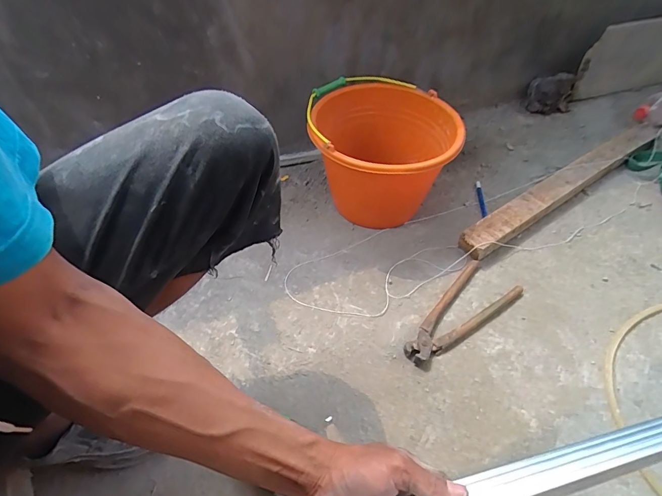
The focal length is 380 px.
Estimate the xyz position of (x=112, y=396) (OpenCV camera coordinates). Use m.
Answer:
(-0.152, 0.103, 0.267)

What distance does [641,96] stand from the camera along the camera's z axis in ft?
3.313

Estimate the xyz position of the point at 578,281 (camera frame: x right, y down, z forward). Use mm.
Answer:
(446, 61, 693)

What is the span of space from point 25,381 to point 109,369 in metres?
0.053

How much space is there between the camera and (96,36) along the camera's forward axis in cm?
67.6

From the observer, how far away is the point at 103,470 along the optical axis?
1.658 feet

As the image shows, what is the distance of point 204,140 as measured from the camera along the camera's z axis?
1.053 ft

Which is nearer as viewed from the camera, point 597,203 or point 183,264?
point 183,264

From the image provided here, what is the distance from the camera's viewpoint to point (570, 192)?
79.5 centimetres

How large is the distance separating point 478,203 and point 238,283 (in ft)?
1.731

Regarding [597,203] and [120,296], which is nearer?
[120,296]

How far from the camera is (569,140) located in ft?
3.129

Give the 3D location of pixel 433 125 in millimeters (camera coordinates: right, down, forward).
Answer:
(206, -247, 773)

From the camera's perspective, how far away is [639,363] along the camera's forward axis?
59.4 centimetres

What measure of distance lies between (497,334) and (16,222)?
2.074ft

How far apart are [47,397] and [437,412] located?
0.474 m

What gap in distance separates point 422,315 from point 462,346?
3.22 inches

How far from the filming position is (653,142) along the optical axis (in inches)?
35.03

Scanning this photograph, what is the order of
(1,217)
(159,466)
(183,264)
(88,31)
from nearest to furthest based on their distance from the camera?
(1,217) < (183,264) < (159,466) < (88,31)

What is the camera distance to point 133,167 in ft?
1.015

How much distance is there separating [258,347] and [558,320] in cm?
50.2

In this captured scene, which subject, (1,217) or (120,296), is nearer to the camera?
(1,217)

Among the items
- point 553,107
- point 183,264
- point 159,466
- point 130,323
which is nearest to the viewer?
point 130,323
